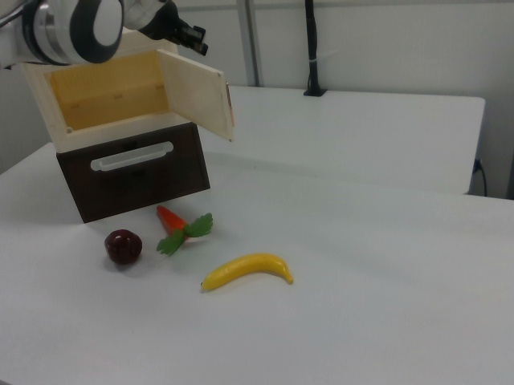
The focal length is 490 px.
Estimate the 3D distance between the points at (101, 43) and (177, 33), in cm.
20.0
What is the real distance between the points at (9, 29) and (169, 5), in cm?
25.1
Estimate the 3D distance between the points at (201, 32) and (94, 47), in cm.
23.1
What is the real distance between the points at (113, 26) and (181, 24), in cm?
17.5
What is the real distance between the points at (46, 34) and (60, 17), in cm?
3.9
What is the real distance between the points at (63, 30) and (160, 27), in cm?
18.9
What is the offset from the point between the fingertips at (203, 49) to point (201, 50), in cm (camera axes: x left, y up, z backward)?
0.3, -0.8, 1.5
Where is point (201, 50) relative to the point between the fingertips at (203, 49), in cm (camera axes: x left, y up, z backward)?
0.1, -0.8, 1.6
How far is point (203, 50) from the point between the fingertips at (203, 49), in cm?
2.2
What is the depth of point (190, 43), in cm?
90.7
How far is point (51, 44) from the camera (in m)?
0.69
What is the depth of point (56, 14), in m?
0.67
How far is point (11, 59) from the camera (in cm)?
70.4
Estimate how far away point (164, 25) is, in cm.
81.6
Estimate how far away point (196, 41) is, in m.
0.86
